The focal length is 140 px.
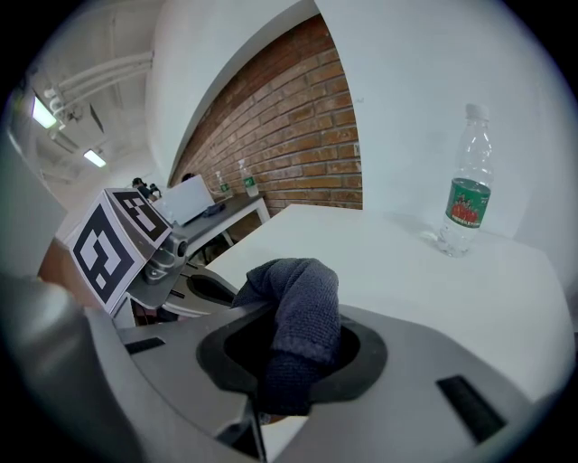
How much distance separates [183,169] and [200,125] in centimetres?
114.2

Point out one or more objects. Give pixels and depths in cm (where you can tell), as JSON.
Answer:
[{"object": "dark blue-grey cloth", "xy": [302, 303], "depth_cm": 7.2}, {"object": "red brick wall", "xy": [298, 137], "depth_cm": 50.3}, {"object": "upright clear plastic bottle", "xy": [467, 185]}]

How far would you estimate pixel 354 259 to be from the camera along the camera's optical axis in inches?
8.57

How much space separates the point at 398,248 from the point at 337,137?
1.395ft

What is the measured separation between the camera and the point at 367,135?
0.762 feet

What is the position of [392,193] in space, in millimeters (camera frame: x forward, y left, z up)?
(263, -227, 84)

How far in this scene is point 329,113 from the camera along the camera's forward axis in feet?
1.254

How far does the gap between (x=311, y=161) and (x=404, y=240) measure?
1.528 feet

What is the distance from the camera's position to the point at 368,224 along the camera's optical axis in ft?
0.922

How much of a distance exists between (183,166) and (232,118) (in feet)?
5.070

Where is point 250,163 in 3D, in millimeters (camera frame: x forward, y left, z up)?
(760, 249, 410)

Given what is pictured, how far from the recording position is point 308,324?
0.205 ft

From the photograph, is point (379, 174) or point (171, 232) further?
point (379, 174)

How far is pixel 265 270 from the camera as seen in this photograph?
109 mm

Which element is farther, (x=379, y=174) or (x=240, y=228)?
(x=240, y=228)

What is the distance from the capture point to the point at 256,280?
0.108 m

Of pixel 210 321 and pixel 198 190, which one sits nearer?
pixel 210 321

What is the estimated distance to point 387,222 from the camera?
10.50 inches
